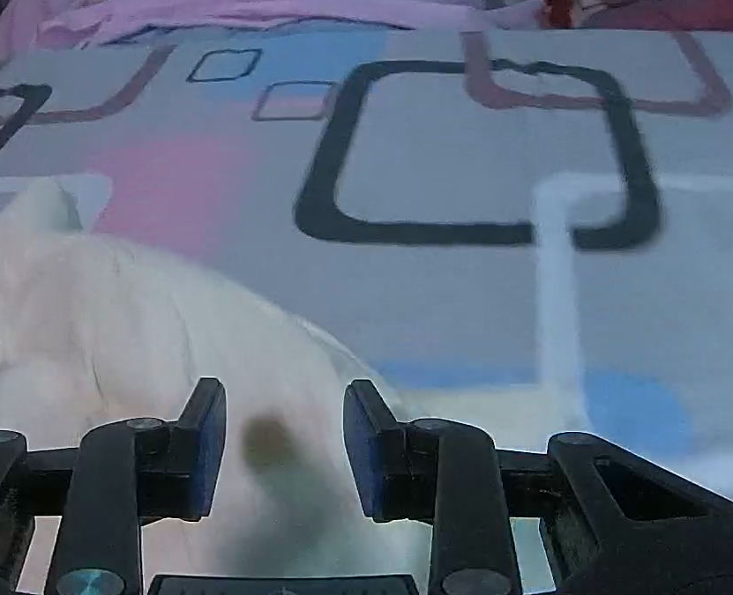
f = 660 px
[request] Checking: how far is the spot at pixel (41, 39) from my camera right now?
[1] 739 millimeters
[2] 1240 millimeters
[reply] 1
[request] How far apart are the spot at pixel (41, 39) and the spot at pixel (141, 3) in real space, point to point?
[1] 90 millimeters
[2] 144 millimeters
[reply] 2
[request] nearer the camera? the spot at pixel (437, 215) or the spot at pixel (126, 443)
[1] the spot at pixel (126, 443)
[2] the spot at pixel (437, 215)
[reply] 1
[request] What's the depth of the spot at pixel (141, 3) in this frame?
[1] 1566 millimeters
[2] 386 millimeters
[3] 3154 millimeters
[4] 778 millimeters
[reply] 4
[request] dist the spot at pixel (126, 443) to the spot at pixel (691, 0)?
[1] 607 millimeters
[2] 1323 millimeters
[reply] 2
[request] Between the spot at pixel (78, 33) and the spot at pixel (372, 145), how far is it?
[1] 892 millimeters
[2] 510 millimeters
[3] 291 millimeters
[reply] 2
